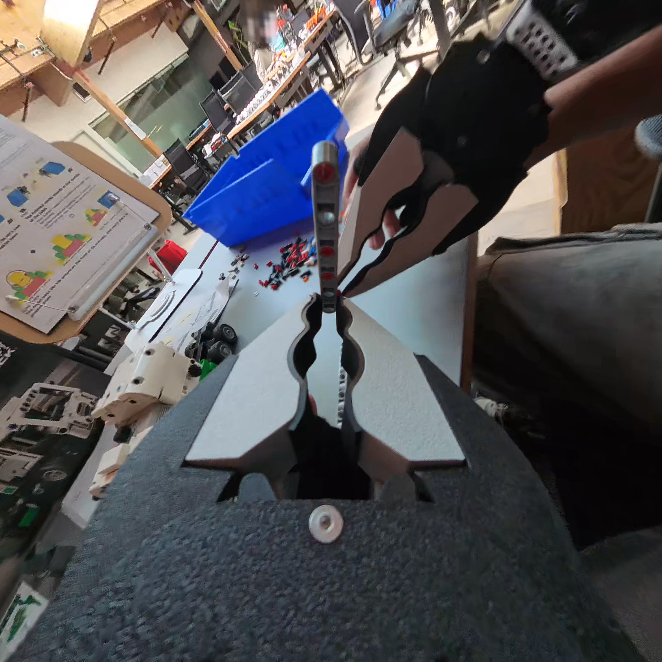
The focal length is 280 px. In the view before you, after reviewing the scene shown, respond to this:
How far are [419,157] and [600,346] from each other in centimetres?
28.7

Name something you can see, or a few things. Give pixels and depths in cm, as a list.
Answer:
- bare forearm [606, 96]: 18.5 cm
- grey beam [326, 229]: 9.3 cm

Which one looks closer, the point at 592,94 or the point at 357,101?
the point at 592,94

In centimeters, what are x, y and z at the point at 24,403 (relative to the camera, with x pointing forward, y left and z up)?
(38.3, 42.3, -10.1)

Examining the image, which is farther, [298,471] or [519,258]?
[519,258]

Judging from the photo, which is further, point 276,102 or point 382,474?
point 276,102

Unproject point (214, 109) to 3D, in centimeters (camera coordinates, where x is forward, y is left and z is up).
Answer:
(437.4, 183.2, 348.8)

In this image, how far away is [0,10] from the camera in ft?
14.077

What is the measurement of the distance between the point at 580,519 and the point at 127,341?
0.852 metres

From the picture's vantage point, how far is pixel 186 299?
0.586 m

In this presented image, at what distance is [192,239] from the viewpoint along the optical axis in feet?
14.531

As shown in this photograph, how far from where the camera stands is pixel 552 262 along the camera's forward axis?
1.099ft

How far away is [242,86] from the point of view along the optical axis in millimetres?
3487

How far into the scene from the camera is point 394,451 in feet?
0.216

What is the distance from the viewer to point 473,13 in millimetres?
2345

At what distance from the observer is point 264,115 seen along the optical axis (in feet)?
9.920

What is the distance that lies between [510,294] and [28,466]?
68.5 centimetres

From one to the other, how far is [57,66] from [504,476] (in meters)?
8.195
